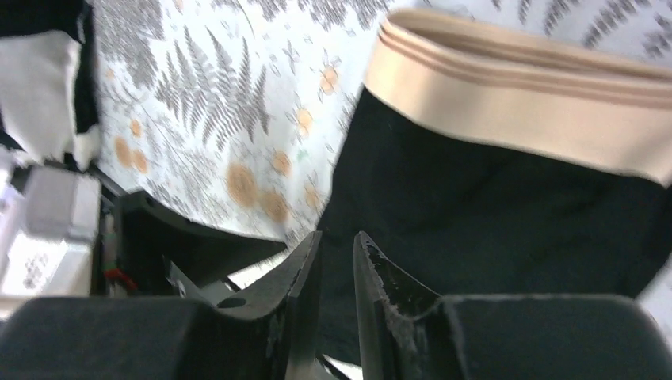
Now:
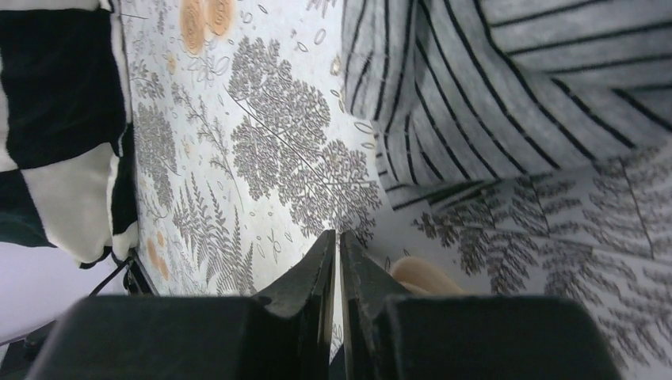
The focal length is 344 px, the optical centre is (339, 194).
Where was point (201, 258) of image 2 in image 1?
[197, 119]
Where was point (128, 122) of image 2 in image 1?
[88, 3]
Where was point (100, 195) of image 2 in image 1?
[57, 88]
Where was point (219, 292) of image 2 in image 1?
[221, 143]
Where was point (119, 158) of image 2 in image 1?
[79, 44]
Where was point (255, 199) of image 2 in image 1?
[269, 17]
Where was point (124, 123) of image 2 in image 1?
[84, 3]
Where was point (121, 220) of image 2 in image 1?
[84, 119]
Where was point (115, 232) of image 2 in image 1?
[78, 130]
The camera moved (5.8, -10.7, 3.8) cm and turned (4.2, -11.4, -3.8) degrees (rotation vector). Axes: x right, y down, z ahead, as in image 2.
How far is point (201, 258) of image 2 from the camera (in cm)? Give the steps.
Same point in image 1: (197, 119)
Lens distortion: small
With the camera's turn undone = (197, 119) rotated by (-4.2, 11.4, 3.8) degrees = (277, 142)
Parallax in y = 142 - 258 = -116 px
Pixels from centre = 142 - 194 = -52 px
Depth = (focal length · move down - pixels from centre · move ahead) / parallax = (344 · (-10.7) - (-52) · 3.8) / (-116) = (-3680.8 - (-197.6)) / (-116) = -3483.2 / (-116) = 30.0 cm
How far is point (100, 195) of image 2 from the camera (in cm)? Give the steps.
Same point in image 1: (57, 88)
Lens distortion: small
With the camera's turn undone = (57, 88) rotated by (-4.2, 11.4, 3.8) degrees = (166, 112)
Parallax in y = 112 - 195 = -83 px
Pixels from centre = 112 - 194 = -82 px
Depth = (focal length · move down - pixels from centre · move ahead) / parallax = (344 · (-10.7) - (-82) · 3.8) / (-83) = (-3680.8 - (-311.6)) / (-83) = -3369.2 / (-83) = 40.6 cm
